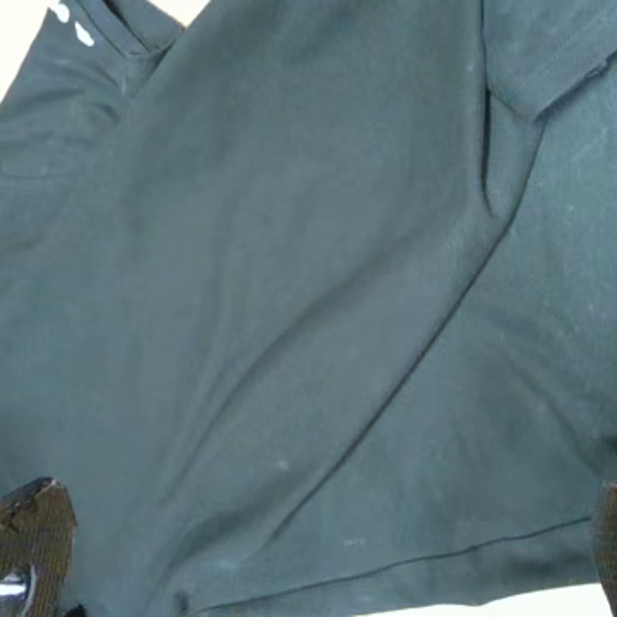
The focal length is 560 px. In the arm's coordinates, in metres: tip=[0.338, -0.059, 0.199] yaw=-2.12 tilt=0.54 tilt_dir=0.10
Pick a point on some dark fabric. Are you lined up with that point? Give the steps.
Dark fabric: pixel (333, 302)
Where the gripper would land: (468, 370)
Gap right in the image ≈ -0.077 m
Gap up in the image ≈ 0.035 m
Image right, in the arm's axes = (cos(yaw), sin(yaw)) = (cos(-2.12), sin(-2.12)) = (-0.522, -0.853)
Image up, in the arm's axes = (-sin(yaw), cos(yaw)) = (0.853, -0.522)
Move = gap right × image right + gap up × image up = -0.077 × (-0.522, -0.853) + 0.035 × (0.853, -0.522) = (0.070, 0.047) m
Target = tip + move = (0.338, -0.059) + (0.070, 0.047) = (0.408, -0.012) m
Distance to move = √(0.070² + 0.047²) = 0.084 m
Lined up (within 0.02 m)? 0.084 ≥ 0.02, so no
